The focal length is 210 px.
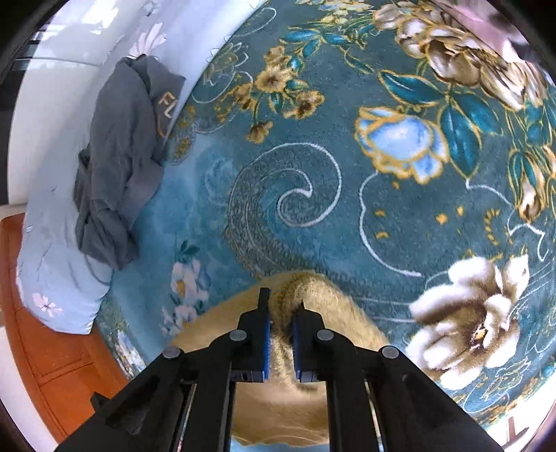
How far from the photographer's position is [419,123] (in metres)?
0.13

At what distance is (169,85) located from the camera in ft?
0.76

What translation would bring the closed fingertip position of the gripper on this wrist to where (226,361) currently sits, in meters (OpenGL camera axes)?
(-0.018, -0.005, 0.068)

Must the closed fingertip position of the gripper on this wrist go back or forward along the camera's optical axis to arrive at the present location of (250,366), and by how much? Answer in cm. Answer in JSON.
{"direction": "back", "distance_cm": 6.6}

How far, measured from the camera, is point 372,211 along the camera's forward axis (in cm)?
16.3

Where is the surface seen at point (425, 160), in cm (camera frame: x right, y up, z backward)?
(12.0, 6.2, -13.5)

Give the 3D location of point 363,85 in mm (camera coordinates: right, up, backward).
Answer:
(78, 135, -145)

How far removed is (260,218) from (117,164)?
0.27m

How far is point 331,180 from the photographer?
175 millimetres

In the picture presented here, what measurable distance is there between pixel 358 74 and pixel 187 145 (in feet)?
0.72

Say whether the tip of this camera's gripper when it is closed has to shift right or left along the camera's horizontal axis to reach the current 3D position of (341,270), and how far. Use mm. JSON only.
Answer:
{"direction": "right", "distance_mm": 56}

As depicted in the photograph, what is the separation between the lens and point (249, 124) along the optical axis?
0.657 feet

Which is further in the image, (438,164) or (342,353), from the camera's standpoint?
(438,164)

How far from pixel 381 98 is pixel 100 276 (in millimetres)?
673

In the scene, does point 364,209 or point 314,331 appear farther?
point 364,209

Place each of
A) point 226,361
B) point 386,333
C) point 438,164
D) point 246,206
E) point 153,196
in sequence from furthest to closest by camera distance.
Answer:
point 153,196, point 246,206, point 386,333, point 438,164, point 226,361

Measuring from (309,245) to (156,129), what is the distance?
11.34 inches

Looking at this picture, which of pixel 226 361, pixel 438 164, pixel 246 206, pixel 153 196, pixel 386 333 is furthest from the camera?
pixel 153 196

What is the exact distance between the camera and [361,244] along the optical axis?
6.72 inches

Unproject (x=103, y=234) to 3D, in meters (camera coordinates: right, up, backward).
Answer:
(-0.320, 0.005, -0.299)

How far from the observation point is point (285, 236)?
200mm

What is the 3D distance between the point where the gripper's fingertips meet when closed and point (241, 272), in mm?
108

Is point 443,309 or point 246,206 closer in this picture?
point 443,309

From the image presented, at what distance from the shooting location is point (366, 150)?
0.515ft

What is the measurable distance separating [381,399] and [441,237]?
5.74 inches

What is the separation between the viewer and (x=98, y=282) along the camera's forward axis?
43.8cm

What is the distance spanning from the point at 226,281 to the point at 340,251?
136 millimetres
